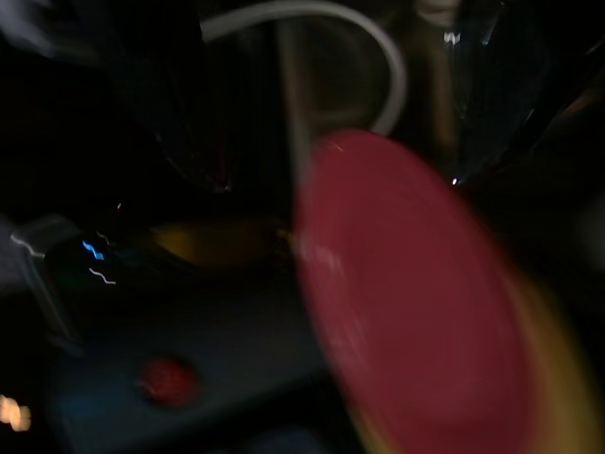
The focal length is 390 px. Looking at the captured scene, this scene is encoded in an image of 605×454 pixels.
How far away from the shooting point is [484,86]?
0.087 metres

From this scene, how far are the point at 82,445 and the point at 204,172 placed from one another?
0.340 metres

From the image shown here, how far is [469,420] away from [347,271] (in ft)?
0.420

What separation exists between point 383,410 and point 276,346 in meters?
0.132

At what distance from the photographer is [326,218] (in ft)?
0.954

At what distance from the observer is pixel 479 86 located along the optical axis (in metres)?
0.089

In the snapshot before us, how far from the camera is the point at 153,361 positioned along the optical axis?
1.114 ft

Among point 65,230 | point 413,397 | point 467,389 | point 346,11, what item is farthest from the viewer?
point 346,11

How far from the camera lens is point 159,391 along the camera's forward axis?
0.335 m

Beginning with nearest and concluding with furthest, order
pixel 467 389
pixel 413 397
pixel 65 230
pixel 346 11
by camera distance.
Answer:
pixel 467 389 → pixel 413 397 → pixel 65 230 → pixel 346 11

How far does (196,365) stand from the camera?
0.347 m

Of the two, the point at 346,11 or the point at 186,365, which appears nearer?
the point at 186,365

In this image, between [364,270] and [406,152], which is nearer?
[406,152]

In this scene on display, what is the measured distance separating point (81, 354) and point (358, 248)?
0.847ft

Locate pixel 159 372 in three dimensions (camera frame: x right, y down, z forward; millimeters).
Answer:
(-126, 128, 337)

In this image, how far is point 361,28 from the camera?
466 mm

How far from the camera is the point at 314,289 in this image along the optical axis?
0.318 meters

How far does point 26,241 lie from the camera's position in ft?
0.957

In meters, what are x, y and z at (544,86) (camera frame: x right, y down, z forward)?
(0.045, -0.026, 0.072)

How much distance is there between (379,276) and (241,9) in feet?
1.168

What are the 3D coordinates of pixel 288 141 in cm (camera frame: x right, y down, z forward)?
(-1.7, -10.4, 47.6)

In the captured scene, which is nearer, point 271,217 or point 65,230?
point 65,230

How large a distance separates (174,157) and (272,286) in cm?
33.2
